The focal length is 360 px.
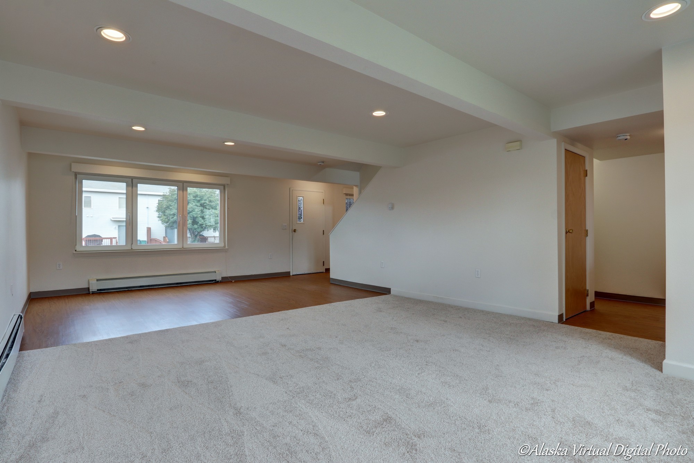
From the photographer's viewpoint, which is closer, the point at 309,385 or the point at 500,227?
the point at 309,385

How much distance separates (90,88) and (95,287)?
4.09m

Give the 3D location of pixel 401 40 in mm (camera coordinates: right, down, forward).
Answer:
(364, -1273, 2404)

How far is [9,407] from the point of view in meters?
2.15

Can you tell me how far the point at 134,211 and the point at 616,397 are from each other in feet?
23.4

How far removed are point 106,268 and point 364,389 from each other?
5.78 meters

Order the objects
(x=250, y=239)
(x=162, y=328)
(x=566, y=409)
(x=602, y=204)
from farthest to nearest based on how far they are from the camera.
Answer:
1. (x=250, y=239)
2. (x=602, y=204)
3. (x=162, y=328)
4. (x=566, y=409)

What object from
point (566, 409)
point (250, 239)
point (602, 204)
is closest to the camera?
point (566, 409)

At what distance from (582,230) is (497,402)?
134 inches

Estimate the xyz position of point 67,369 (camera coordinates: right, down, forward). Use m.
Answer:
(-2.12, 1.04, 2.74)

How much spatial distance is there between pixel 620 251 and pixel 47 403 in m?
6.80

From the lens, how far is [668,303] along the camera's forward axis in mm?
2629

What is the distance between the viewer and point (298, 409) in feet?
6.97

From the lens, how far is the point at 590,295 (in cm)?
479

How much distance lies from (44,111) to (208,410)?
3198mm

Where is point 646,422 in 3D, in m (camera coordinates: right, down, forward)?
(1.63, 1.04, 1.96)

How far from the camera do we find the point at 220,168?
20.0ft

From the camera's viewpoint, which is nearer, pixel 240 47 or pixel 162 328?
pixel 240 47

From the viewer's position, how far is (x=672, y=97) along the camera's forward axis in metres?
2.57

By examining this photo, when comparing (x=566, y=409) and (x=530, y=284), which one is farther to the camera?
(x=530, y=284)

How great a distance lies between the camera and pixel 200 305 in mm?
5059

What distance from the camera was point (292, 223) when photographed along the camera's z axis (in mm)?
8531

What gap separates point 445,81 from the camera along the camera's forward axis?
8.89 ft
